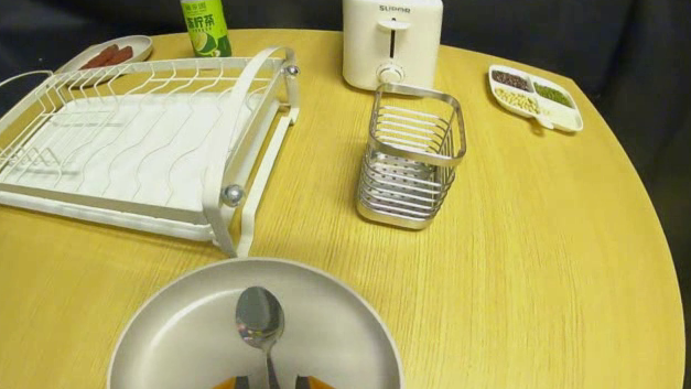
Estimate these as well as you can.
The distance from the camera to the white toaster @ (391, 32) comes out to 38.4 cm.
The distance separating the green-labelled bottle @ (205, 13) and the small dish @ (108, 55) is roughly 28.1 cm.
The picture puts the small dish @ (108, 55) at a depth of 54.2 cm.
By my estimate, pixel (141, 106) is 42.3 cm from the camera.
